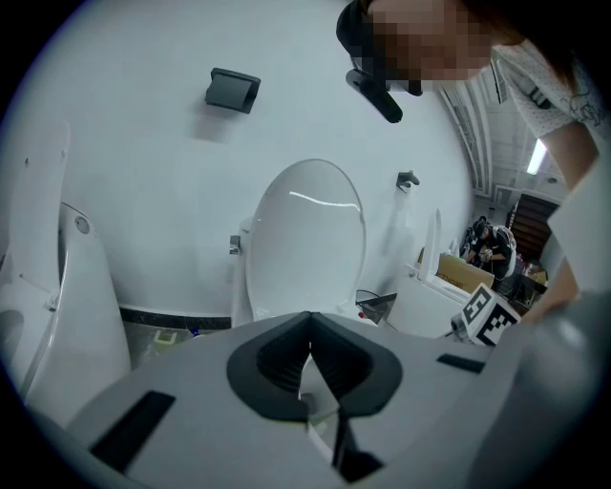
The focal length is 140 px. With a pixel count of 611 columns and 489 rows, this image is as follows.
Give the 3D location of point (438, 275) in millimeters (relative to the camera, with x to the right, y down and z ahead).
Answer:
(1360, 333, 1160)

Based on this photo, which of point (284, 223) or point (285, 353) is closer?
point (285, 353)

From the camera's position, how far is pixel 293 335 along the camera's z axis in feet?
0.274

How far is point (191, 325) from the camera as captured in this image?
54.0 centimetres

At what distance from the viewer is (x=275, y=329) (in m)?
0.080

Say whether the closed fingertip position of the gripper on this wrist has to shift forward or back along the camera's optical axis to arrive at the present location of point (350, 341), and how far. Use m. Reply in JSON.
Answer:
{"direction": "back", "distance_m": 0.044}

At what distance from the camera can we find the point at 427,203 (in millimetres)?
1156

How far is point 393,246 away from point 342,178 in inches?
36.81

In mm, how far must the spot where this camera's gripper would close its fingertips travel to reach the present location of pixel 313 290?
285

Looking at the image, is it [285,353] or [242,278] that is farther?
[242,278]

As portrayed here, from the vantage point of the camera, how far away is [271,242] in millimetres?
314

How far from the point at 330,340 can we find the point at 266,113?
0.701 metres

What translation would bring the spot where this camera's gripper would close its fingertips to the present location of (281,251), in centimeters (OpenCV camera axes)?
(-6.7, -3.4, 21.8)

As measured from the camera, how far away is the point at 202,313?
22.47 inches

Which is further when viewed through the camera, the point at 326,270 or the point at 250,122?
the point at 250,122

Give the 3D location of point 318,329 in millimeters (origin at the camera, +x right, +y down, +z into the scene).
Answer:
(8, 61, 92)

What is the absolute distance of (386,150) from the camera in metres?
0.743

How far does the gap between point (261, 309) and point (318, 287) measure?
0.164 m

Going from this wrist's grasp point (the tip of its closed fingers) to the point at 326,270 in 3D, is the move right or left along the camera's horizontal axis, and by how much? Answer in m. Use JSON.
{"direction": "right", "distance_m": 0.049}

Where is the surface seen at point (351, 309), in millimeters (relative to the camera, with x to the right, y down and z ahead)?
(139, 206, 411)

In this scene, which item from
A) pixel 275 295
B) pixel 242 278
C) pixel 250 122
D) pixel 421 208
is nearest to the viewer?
pixel 242 278

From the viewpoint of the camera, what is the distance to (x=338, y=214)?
393 mm

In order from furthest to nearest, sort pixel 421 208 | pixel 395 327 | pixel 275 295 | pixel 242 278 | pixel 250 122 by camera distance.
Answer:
pixel 421 208 → pixel 395 327 → pixel 250 122 → pixel 275 295 → pixel 242 278

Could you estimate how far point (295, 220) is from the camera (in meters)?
0.335

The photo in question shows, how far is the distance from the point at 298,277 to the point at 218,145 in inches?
21.26

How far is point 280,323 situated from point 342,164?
29.23 inches

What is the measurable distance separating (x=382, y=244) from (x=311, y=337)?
1.047 metres
